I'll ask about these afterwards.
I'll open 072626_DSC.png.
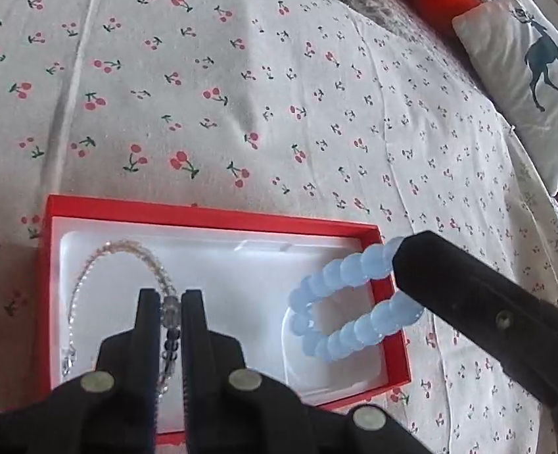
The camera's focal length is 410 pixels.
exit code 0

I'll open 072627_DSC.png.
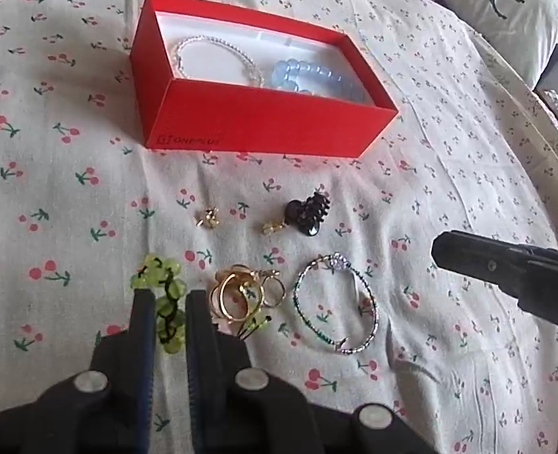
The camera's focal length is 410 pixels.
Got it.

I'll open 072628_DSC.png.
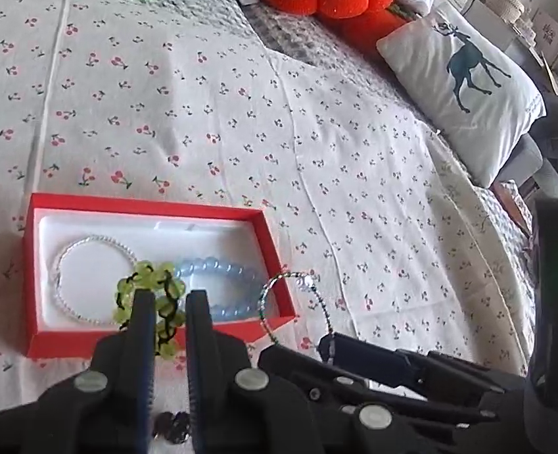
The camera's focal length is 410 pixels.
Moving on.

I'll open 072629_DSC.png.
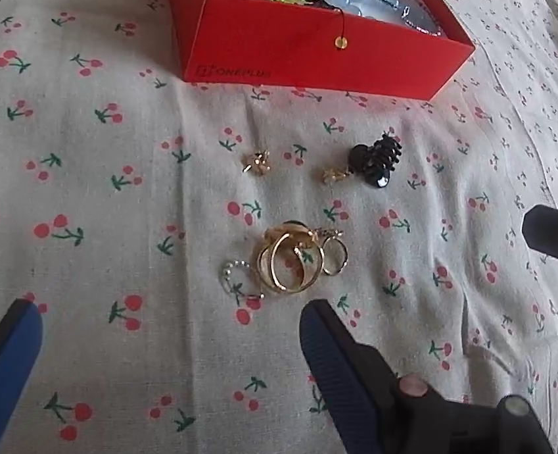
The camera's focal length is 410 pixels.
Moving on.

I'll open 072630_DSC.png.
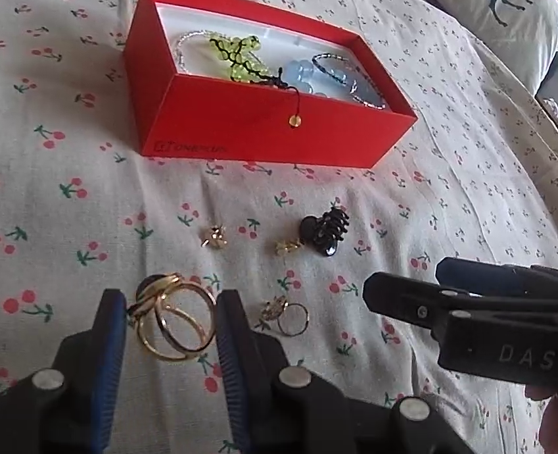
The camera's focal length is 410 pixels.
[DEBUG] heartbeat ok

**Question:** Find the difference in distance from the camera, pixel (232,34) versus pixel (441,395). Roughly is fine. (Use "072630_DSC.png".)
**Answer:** Pixel (232,34) is farther by 4 cm.

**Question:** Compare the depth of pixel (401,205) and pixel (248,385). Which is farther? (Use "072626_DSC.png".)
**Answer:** Pixel (401,205) sits farther back.

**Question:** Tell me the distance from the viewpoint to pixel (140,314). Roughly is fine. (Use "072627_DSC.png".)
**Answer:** Pixel (140,314) sits about 10 cm away.

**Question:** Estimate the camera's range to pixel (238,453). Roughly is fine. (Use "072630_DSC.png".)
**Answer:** 14 cm from the camera.

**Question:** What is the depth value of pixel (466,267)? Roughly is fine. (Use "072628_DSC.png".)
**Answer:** It's about 57 cm away.

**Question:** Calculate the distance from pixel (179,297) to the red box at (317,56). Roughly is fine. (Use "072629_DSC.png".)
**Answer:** My estimate is 14 cm.

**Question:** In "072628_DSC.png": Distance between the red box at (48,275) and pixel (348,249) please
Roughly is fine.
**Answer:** Straight line: 32 cm.

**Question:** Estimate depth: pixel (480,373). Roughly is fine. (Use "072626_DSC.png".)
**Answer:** It's about 34 cm away.

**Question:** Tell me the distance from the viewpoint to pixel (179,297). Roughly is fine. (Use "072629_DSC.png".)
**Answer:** About 14 cm.

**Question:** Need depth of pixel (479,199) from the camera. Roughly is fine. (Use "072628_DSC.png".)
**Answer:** Around 64 cm.

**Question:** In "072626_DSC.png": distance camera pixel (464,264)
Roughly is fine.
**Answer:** About 10 cm from the camera.

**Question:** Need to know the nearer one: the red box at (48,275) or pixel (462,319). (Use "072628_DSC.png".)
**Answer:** The red box at (48,275), it seems.

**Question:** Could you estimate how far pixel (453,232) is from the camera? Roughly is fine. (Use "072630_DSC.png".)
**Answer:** I'd estimate 31 cm.

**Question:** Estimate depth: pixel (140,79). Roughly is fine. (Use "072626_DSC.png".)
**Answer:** It's 24 cm away.

